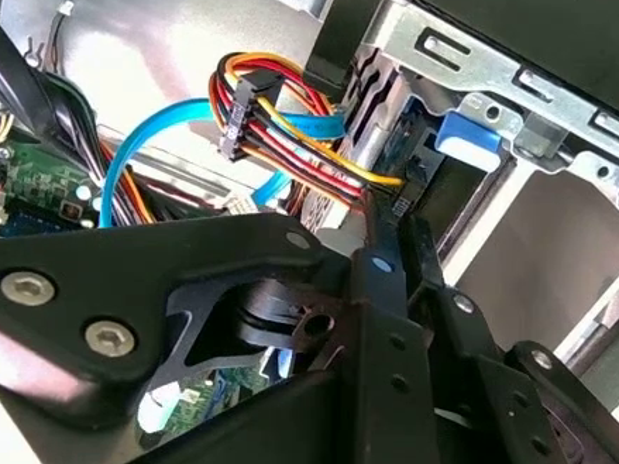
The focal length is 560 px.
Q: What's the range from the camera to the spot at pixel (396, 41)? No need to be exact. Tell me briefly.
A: From the viewpoint of this photo, the spot at pixel (396, 41) is 0.12 m away.
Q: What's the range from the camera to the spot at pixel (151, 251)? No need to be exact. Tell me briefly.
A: From the viewpoint of this photo, the spot at pixel (151, 251) is 0.09 m away.
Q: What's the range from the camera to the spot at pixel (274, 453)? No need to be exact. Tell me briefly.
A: From the viewpoint of this photo, the spot at pixel (274, 453) is 0.07 m away.
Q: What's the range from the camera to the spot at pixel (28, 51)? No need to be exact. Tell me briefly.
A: From the viewpoint of this photo, the spot at pixel (28, 51) is 0.23 m away.
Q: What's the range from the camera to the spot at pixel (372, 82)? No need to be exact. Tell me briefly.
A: From the viewpoint of this photo, the spot at pixel (372, 82) is 0.21 m away.
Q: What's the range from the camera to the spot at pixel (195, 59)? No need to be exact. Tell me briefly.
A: From the viewpoint of this photo, the spot at pixel (195, 59) is 0.29 m away.
